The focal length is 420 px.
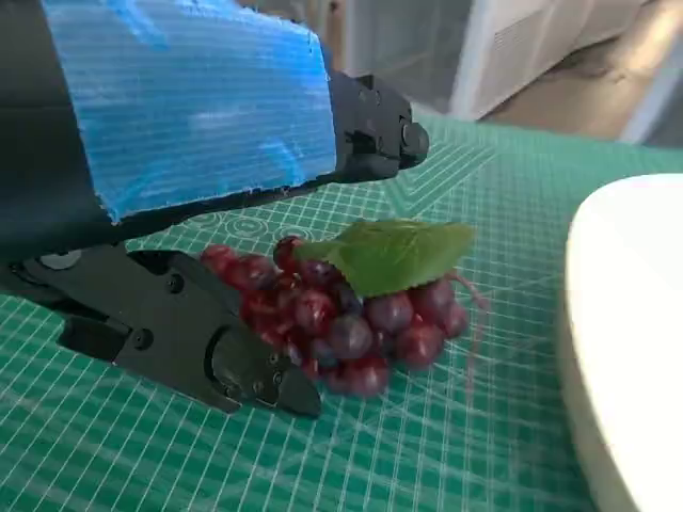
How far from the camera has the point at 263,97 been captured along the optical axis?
0.07 metres

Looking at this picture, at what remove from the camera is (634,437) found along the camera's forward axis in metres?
0.18

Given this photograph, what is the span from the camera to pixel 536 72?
209.8 cm

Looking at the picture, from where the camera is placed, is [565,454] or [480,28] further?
[480,28]

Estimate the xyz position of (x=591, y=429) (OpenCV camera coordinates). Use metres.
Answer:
(0.087, 0.059, 0.143)

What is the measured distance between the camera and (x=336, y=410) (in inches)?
7.37

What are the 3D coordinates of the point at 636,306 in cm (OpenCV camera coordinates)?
(16.0, 2.6, 22.3)

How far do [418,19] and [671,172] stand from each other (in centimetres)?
168.7

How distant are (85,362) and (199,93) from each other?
7.55 inches

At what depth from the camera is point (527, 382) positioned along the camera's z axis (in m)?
0.20

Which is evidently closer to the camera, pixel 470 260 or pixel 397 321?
pixel 397 321

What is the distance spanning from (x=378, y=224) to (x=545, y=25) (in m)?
2.22

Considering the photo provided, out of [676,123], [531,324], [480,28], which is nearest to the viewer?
[531,324]

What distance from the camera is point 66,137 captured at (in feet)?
0.16

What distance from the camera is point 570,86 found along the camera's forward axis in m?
2.08

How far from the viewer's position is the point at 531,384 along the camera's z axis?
0.643ft

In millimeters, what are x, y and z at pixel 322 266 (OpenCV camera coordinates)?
(-7, 3, 170)

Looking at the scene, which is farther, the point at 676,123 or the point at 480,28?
the point at 480,28

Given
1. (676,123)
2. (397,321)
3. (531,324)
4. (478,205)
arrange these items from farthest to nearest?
(676,123), (478,205), (531,324), (397,321)

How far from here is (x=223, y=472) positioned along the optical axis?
168 millimetres

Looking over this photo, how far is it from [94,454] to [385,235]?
0.15 m

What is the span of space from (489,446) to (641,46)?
316.3 cm
